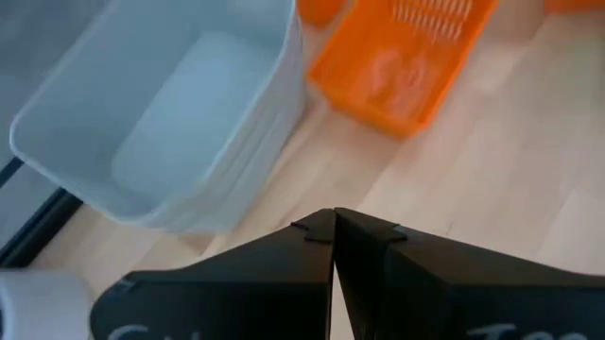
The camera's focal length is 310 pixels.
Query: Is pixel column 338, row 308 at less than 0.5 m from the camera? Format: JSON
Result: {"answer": true}
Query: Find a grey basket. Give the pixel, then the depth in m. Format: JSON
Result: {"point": [161, 112], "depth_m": 0.371}
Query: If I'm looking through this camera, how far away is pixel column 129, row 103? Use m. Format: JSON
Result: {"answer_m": 0.340}
